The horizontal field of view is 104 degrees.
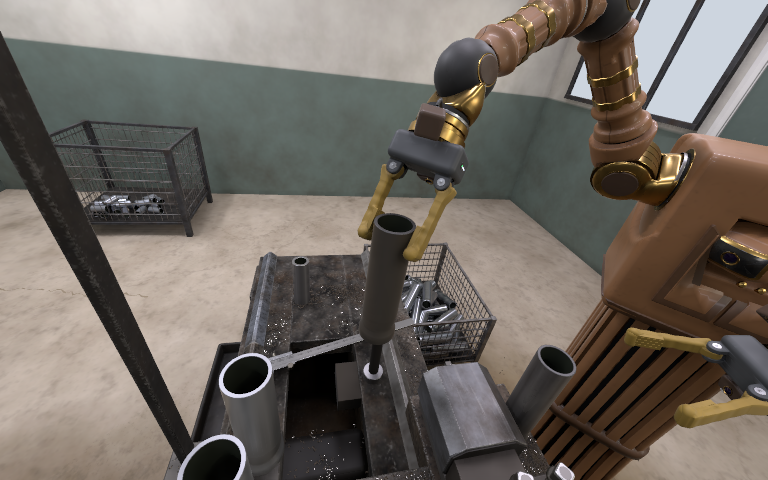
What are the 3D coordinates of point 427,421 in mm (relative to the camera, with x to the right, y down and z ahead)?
(67, 278, 466)

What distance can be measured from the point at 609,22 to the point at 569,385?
2.775 ft

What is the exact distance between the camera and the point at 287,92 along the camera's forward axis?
8.944ft

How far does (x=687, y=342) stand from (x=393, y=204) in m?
3.01

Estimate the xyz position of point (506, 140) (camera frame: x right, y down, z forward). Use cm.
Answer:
(137.3, -111.5, 340.5)

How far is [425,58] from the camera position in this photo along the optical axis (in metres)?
2.79

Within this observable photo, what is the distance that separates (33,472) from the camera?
3.676 feet

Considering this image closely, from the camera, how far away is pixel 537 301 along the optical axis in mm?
2262

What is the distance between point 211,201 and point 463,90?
311.6 cm

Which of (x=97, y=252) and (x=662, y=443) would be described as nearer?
(x=97, y=252)

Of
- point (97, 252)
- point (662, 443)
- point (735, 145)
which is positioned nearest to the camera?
point (97, 252)

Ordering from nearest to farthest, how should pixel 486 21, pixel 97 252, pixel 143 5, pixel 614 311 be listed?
1. pixel 97 252
2. pixel 614 311
3. pixel 143 5
4. pixel 486 21

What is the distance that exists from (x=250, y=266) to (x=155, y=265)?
62.3 cm

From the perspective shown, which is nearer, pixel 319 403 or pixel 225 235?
pixel 319 403

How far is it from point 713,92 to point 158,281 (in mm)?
3692

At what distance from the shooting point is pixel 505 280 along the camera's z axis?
2433mm

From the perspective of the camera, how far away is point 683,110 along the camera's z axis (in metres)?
2.04

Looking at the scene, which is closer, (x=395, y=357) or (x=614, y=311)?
(x=395, y=357)

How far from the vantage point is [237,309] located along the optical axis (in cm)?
187.1

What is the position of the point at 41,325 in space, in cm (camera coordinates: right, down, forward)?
(-183.3, 45.8, 162.6)

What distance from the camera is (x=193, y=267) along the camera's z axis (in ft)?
7.02

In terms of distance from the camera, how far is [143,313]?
5.794 ft

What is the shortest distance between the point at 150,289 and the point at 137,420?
883mm
